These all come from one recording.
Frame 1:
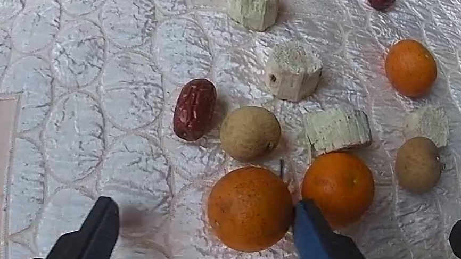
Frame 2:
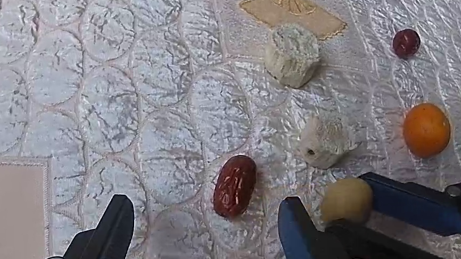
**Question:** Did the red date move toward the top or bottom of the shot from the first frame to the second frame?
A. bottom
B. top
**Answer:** A

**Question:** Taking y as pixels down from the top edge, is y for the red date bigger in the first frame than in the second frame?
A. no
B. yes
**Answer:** A

